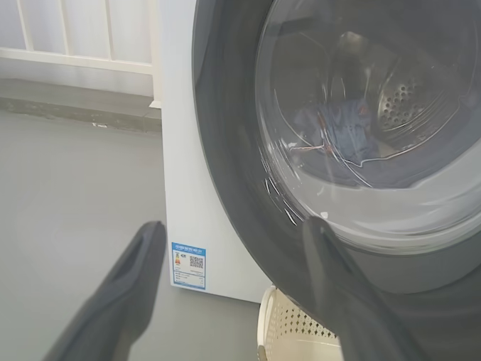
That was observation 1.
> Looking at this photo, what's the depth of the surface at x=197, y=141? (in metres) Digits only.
0.512
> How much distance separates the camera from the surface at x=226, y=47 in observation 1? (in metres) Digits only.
0.419
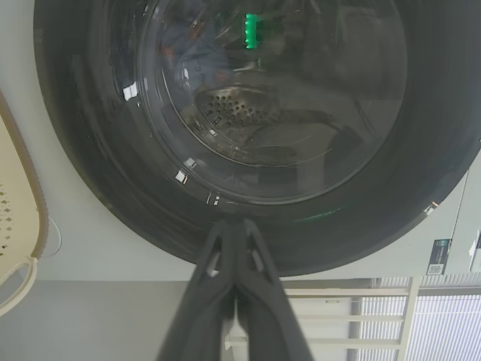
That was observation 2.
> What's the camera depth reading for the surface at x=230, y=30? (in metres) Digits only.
0.354
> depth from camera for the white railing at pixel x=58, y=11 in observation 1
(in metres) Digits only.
1.192
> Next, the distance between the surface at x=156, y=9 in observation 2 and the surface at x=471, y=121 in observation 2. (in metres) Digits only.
0.332
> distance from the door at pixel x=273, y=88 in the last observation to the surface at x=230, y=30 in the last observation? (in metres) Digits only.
0.077
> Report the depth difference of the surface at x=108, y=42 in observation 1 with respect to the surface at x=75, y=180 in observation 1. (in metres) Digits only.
0.214
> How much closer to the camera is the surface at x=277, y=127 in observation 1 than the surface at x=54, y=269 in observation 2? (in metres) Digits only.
0.083
